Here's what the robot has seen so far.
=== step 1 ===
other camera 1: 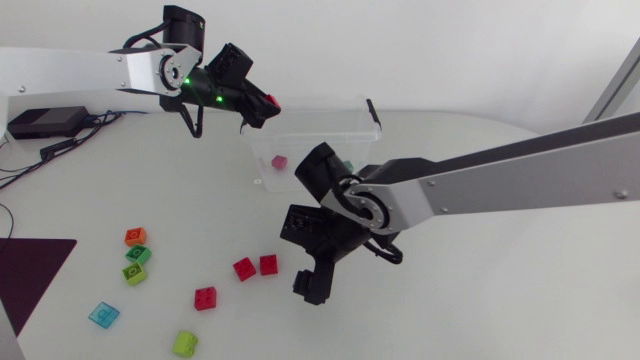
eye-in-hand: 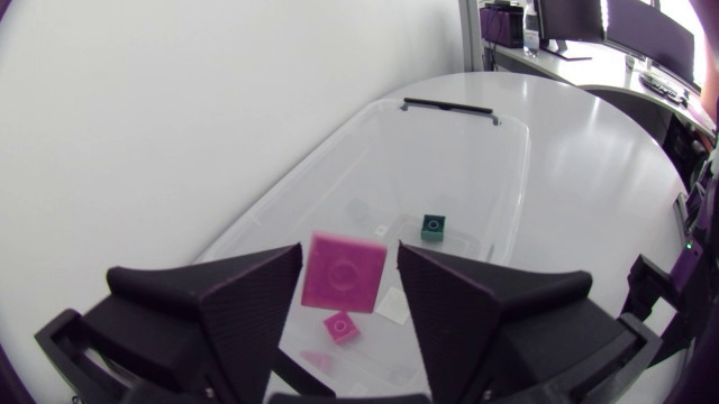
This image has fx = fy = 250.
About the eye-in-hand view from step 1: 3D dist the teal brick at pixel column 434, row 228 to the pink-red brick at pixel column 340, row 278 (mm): 262
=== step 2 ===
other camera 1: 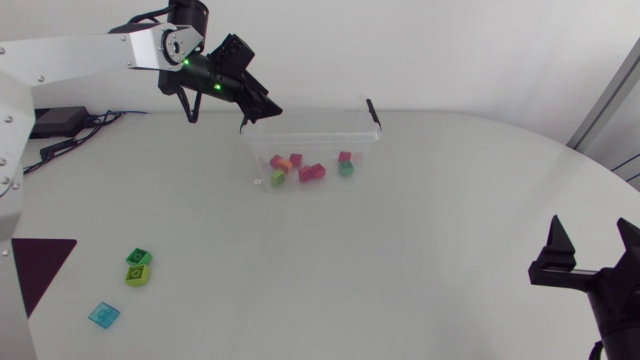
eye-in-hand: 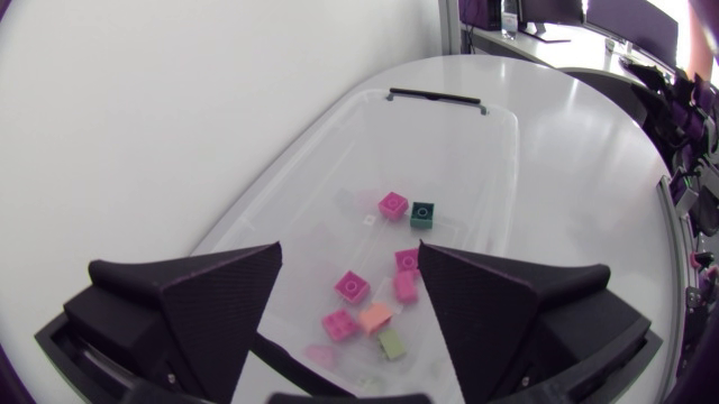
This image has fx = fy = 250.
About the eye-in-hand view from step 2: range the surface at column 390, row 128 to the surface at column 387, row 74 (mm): 524
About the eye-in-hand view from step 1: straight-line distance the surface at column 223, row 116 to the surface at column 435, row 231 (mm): 401
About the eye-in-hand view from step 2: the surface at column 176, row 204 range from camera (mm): 372
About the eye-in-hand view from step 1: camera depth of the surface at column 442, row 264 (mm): 67
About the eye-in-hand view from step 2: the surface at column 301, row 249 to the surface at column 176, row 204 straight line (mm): 274
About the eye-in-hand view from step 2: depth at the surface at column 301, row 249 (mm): 265
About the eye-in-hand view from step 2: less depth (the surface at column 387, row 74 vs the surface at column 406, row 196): surface at column 406, row 196
